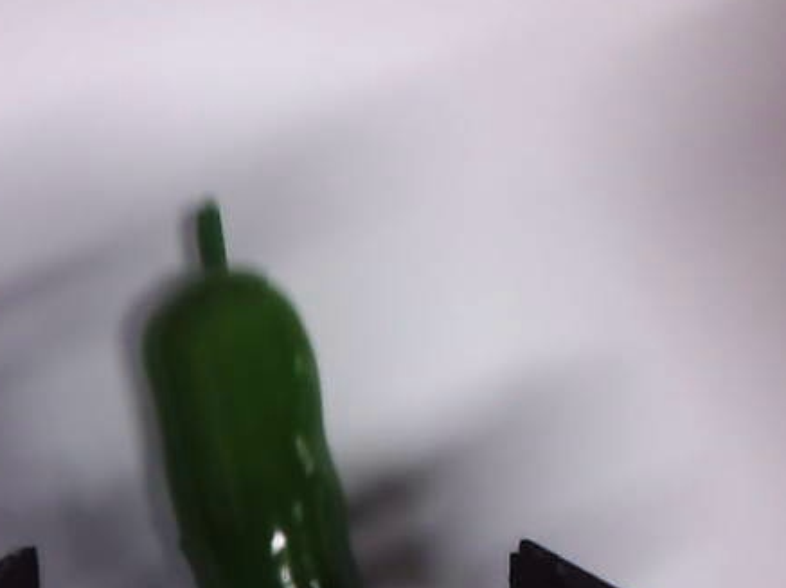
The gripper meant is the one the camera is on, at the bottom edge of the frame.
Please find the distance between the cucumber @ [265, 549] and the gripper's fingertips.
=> roughly 0.5 in
